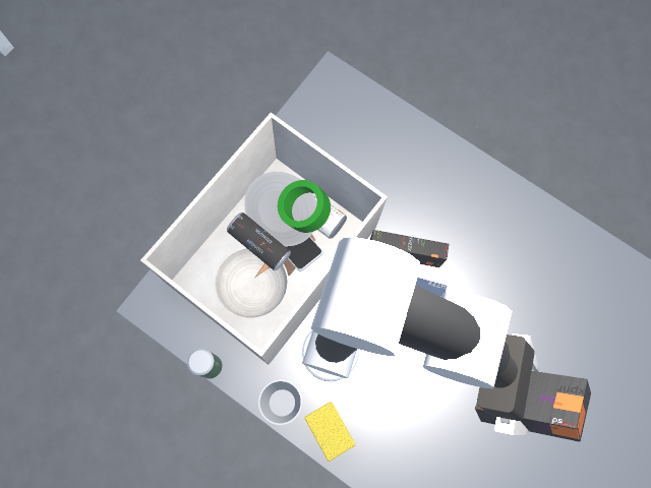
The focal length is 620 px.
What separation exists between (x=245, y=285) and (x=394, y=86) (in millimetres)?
1151

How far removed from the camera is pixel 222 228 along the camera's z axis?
1.450 meters

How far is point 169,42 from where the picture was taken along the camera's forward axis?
2275mm

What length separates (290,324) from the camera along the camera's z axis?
4.049 feet

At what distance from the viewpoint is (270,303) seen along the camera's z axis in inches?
54.92

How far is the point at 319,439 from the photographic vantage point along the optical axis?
1.303 m

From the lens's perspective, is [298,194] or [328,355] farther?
[298,194]

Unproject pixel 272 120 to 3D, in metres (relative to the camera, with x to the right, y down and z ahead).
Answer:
(-0.111, -0.258, 1.303)

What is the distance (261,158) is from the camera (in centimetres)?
140.6

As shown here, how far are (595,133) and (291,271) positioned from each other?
4.563ft

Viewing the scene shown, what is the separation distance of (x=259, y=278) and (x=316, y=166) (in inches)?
11.25

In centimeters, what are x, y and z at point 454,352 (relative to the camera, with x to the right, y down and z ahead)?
(15.8, 13.3, 76.7)

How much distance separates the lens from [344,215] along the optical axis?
55.60 inches

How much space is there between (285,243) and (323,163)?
0.191 m

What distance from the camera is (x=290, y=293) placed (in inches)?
55.71

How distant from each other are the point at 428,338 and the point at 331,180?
0.702 metres

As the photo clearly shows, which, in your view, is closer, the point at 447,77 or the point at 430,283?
the point at 430,283

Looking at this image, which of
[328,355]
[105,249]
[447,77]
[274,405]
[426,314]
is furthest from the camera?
[447,77]

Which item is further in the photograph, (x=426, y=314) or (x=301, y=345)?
(x=301, y=345)

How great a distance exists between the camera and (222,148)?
2172mm

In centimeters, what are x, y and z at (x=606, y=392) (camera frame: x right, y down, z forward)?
(62.2, 32.9, 138.0)

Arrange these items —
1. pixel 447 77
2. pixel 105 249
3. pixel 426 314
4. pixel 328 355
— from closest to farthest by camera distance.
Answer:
1. pixel 426 314
2. pixel 328 355
3. pixel 105 249
4. pixel 447 77

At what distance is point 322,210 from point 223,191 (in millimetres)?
218
